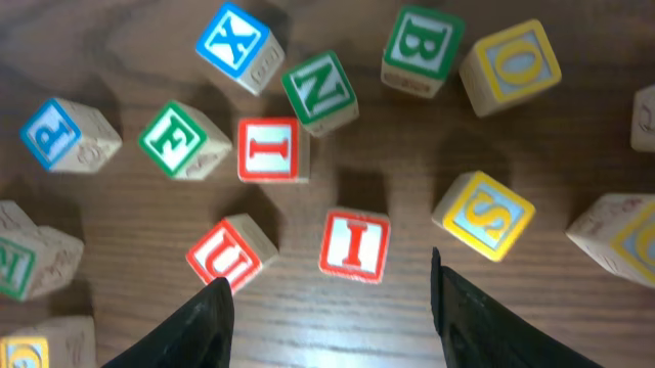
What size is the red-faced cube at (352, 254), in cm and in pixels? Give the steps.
Physical size ≈ 3.2 cm
Edges: (349, 278), (360, 212)
Size in the image = √((360 - 349)² + (278 - 212)²) = 67 px
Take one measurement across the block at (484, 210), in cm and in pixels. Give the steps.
Physical size ≈ 3.0 cm
Edges: (464, 241), (502, 185)
Size in the image = √((502 - 464)² + (241 - 185)²) = 68 px
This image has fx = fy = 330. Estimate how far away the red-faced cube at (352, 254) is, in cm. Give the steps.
Depth = focal length · physical size / size in the image = 330 · 3.2 / 67 = 15.8 cm
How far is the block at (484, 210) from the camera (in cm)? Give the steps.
Depth = focal length · physical size / size in the image = 330 · 3.0 / 68 = 14.6 cm
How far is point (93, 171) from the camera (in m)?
0.207
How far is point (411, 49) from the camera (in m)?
0.154
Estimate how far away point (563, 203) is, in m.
0.170
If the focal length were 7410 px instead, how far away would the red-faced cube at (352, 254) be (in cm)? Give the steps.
Depth = focal length · physical size / size in the image = 7410 · 3.2 / 67 = 353.9 cm
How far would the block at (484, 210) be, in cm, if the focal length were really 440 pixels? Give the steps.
Depth = focal length · physical size / size in the image = 440 · 3.0 / 68 = 19.4 cm
